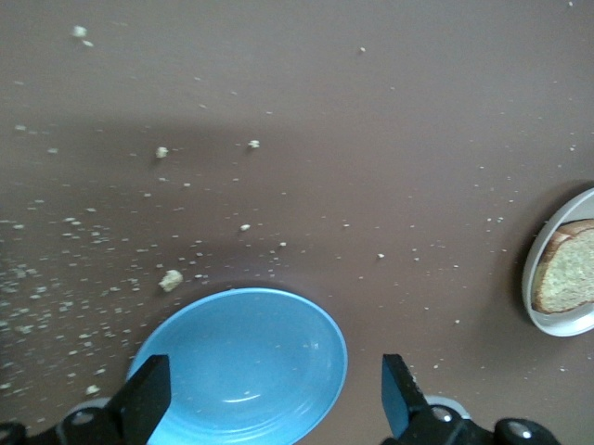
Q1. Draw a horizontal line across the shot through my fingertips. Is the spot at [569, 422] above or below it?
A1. In the shot, the spot at [569, 422] is below the fingertips.

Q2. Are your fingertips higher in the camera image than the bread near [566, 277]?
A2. No.

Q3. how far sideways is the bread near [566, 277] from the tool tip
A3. Looks like 0.315 m to the right.

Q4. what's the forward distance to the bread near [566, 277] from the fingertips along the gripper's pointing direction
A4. Approximately 0.244 m.

